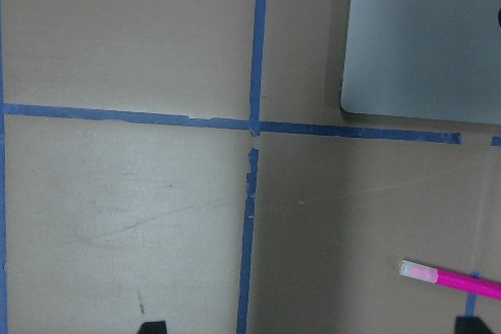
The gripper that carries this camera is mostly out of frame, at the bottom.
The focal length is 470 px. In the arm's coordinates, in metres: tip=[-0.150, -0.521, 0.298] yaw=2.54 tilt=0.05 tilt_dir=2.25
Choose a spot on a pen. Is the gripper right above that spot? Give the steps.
Pen: at (415, 270)
Where the gripper would land: (270, 179)
Gap right in the picture ≈ 0.147 m
Gap up in the picture ≈ -0.098 m
Picture right, in the arm's axes = (cos(yaw), sin(yaw)) = (cos(2.54), sin(2.54)) = (-0.824, 0.566)
Picture up, in the arm's axes = (-sin(yaw), cos(yaw)) = (-0.566, -0.824)
Move = gap right × picture right + gap up × picture up = 0.147 × (-0.824, 0.566) + (-0.098) × (-0.566, -0.824) = (-0.066, 0.164) m
Target = tip + move = (-0.150, -0.521) + (-0.066, 0.164) = (-0.216, -0.357) m
Length of the move = √((-0.066)² + 0.164²) = 0.177 m
Lined up (within 0.02 m)? 0.177 ≥ 0.02, so no
